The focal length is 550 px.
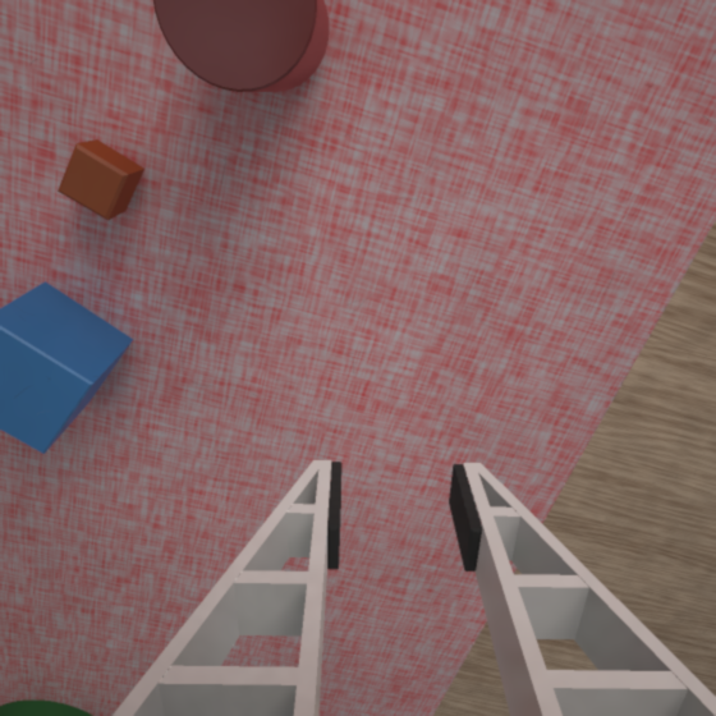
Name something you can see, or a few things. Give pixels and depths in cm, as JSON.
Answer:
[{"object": "cube", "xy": [100, 178], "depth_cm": 19.0}, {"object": "cylinder", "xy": [247, 40], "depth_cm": 13.5}]

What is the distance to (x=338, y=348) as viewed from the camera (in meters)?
0.240

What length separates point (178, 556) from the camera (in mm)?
294

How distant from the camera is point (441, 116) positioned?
0.199 meters

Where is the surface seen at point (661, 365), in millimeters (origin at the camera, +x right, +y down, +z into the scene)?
(560, 13, 1010)

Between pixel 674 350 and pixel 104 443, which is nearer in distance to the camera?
pixel 104 443

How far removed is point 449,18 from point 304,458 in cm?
19.1

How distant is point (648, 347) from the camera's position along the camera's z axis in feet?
3.261

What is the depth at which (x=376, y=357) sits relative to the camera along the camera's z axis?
0.242 meters

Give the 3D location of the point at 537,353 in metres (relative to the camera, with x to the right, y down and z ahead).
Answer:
(0.079, -0.002, 0.241)

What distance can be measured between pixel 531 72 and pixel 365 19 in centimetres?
6.1

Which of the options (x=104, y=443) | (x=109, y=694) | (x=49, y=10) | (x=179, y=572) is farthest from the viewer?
(x=109, y=694)

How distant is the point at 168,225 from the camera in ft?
0.710

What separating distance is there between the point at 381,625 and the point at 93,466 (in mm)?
182

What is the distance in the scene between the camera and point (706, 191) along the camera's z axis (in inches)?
8.28

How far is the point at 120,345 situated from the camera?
8.98 inches

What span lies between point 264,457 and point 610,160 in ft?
0.641

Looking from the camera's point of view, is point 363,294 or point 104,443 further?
point 104,443
